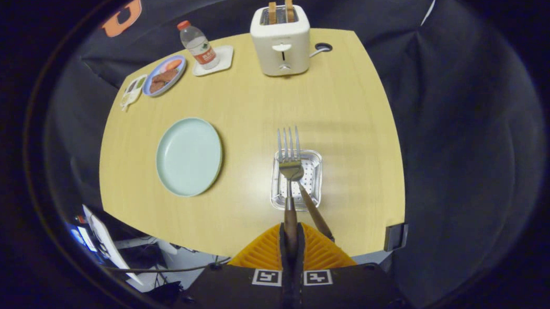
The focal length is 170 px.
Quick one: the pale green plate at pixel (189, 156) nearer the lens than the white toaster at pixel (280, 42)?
No.
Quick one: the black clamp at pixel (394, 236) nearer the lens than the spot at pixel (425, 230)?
Yes.
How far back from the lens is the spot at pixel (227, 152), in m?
From the lens, the spot at pixel (227, 152) is about 0.377m away.
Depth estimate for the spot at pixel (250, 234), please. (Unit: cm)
The estimated depth of the spot at pixel (250, 234) from the camera is 32.7cm.
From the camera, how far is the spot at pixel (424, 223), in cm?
In this image, the depth of the spot at pixel (424, 223) is roughly 36.7cm.
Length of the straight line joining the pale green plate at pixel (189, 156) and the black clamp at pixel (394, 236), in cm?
The real-world distance between the pale green plate at pixel (189, 156) and the black clamp at pixel (394, 236) is approximately 53.5cm.
